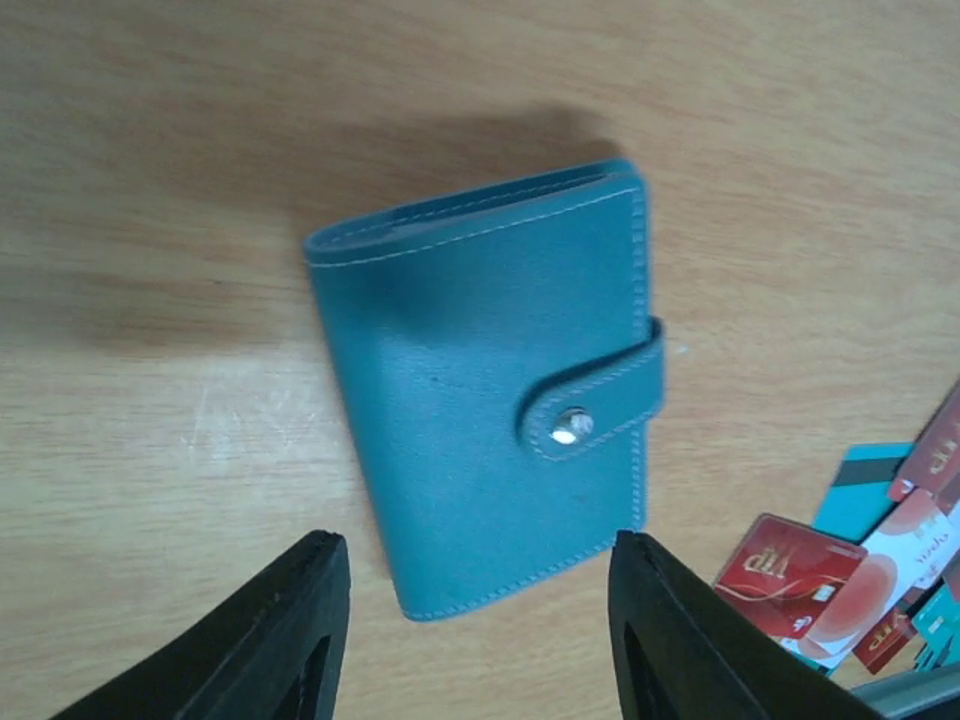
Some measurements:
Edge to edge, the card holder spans 75 mm.
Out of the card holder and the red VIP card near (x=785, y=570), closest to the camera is the card holder.
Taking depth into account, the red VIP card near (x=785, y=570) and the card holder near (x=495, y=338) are 201 mm apart.
